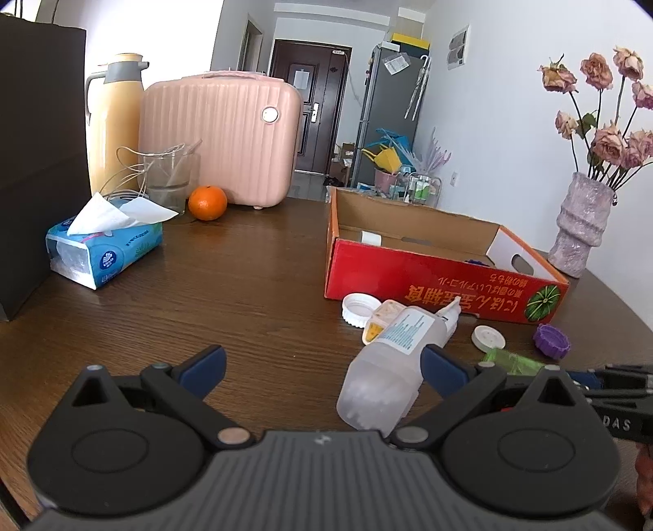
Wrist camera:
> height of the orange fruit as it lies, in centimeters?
It stands 4.7 cm high.
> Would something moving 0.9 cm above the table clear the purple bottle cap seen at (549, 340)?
No
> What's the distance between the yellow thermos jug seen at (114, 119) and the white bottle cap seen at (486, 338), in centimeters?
Straight line: 70.5 cm.
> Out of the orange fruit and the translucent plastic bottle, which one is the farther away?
The more distant is the orange fruit.
